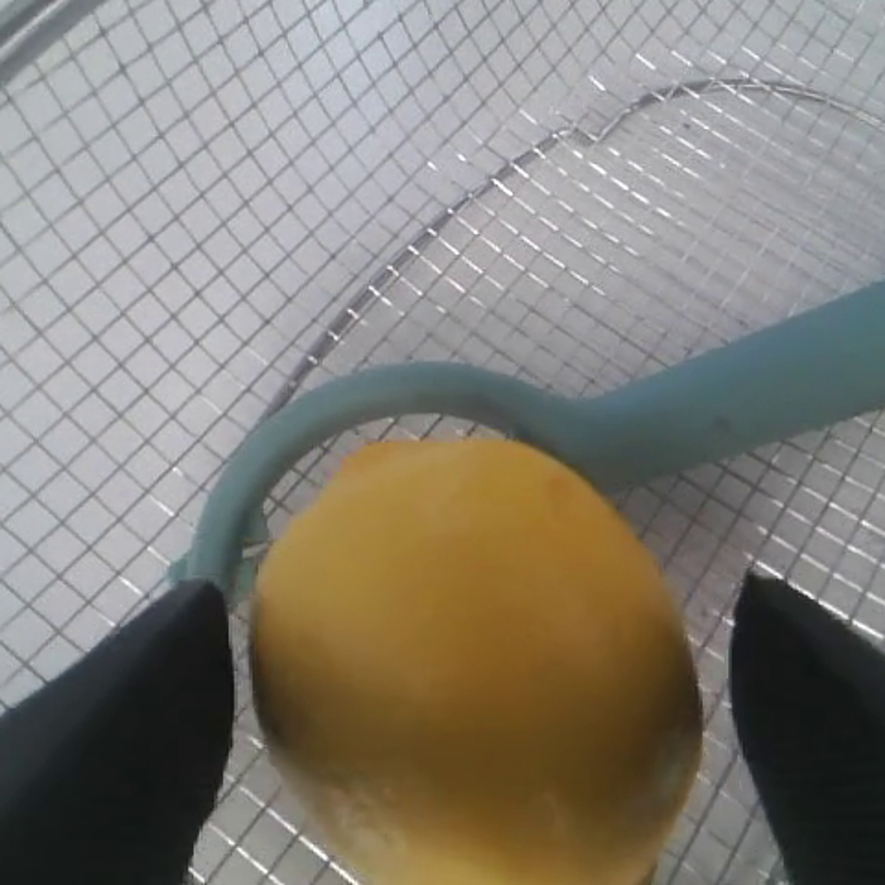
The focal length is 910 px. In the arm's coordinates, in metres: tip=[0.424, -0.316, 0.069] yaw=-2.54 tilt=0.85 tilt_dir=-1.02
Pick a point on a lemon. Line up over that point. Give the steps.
Lemon: pixel (476, 681)
Going straight down, the gripper lands at: (483, 643)
Gap right in the picture ~ -0.002 m
Gap up in the picture ~ -0.011 m
Picture right, in the arm's axes = (cos(yaw), sin(yaw)) = (cos(-2.54), sin(-2.54)) = (-0.824, -0.566)
Picture up, in the arm's axes = (-sin(yaw), cos(yaw)) = (0.566, -0.824)
Move = gap right * picture right + gap up * picture up = -0.002 * (-0.824, -0.566) + (-0.011) * (0.566, -0.824) = (-0.005, 0.010) m
Target = tip + move = (0.424, -0.316) + (-0.005, 0.010) = (0.419, -0.306) m
Distance to move = sqrt((-0.005)**2 + 0.010**2) = 0.011 m
Lined up to begin with (within 0.02 m)? 0.011 < 0.02, so yes
